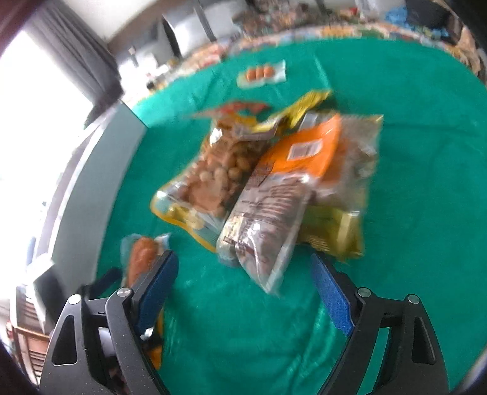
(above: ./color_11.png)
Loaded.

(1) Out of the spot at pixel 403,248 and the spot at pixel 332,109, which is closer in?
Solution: The spot at pixel 403,248
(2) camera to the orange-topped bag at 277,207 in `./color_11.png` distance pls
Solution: 130 millimeters
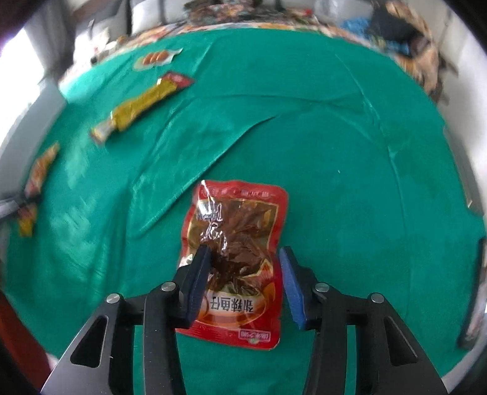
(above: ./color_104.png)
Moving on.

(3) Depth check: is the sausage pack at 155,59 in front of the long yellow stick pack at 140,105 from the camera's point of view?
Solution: Nope
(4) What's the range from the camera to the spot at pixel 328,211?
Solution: 131 millimeters
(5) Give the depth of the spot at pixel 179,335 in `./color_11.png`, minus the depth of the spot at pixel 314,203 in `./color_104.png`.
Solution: 39 millimeters
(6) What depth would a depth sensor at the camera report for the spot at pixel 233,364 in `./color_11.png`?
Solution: 137 millimeters
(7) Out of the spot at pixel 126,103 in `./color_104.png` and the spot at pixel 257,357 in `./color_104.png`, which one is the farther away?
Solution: The spot at pixel 126,103 in `./color_104.png`
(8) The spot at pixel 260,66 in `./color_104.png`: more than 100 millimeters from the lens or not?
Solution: Yep
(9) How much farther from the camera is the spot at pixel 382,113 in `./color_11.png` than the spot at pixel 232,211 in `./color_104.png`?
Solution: 64 millimeters
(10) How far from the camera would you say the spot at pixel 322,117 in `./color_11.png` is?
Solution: 163 millimeters
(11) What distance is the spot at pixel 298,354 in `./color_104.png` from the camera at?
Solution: 89 millimeters
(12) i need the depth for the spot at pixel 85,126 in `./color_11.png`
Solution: 1130 millimeters
